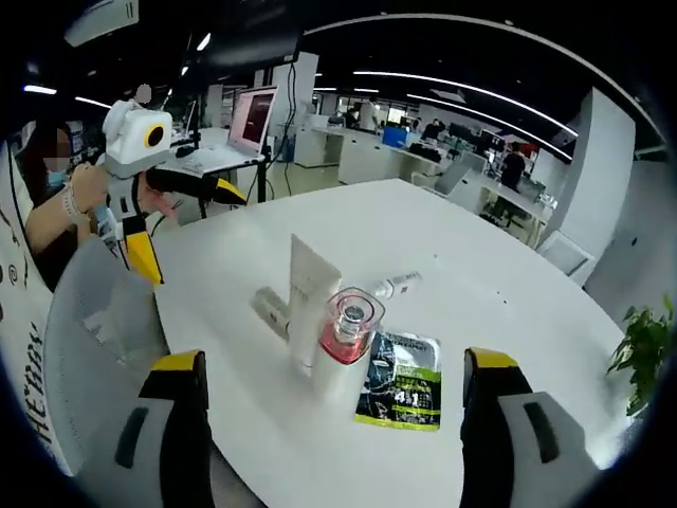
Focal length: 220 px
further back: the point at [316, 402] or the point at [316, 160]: point at [316, 160]
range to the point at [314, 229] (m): 0.577
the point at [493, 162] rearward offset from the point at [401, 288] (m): 3.119
